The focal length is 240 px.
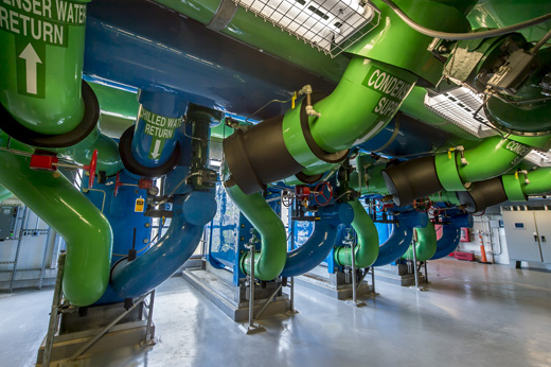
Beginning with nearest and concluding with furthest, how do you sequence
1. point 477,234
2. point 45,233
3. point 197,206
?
point 197,206
point 45,233
point 477,234

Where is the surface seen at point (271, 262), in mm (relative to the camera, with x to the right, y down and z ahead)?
(-50, 821, 2583)

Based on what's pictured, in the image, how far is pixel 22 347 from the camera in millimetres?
2353

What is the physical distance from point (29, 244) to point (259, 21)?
606cm

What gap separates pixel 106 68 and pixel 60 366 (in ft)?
8.02

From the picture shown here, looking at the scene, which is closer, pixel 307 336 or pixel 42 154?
pixel 42 154

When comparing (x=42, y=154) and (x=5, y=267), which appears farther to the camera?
(x=5, y=267)

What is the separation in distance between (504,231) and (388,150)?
856 cm

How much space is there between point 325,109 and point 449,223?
599 cm

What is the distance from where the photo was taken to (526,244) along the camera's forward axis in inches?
298

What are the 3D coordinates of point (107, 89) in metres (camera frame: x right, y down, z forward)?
(-1.49, -0.83, 2.06)

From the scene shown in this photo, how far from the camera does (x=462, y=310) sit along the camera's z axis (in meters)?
3.93

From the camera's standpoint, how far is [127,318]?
2.64 metres

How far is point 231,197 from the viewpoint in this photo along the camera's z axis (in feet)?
7.81

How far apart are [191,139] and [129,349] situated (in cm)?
213

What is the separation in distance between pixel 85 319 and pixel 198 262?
3632 millimetres

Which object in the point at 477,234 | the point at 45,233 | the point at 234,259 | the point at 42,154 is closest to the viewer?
the point at 42,154

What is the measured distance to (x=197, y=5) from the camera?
2.87ft

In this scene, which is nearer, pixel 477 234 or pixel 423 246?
pixel 423 246

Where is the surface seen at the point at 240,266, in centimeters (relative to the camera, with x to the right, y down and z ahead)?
(-50, 113, 336)

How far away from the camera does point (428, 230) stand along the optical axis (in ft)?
17.7

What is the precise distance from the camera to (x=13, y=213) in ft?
13.7

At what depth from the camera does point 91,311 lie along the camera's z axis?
243 cm
